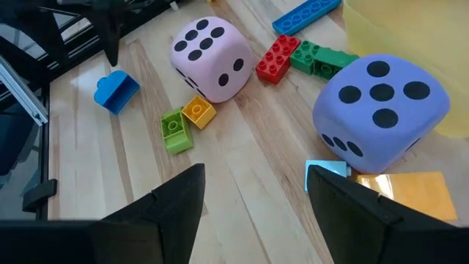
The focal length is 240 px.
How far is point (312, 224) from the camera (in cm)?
23.5
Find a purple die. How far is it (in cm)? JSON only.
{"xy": [382, 105], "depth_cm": 18.3}
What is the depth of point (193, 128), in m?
0.33
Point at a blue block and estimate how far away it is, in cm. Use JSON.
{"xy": [118, 86], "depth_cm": 36.9}
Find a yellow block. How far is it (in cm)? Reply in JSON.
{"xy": [199, 111], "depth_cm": 31.8}
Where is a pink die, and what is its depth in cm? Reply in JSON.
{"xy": [210, 55], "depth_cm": 26.8}
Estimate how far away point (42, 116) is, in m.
0.43
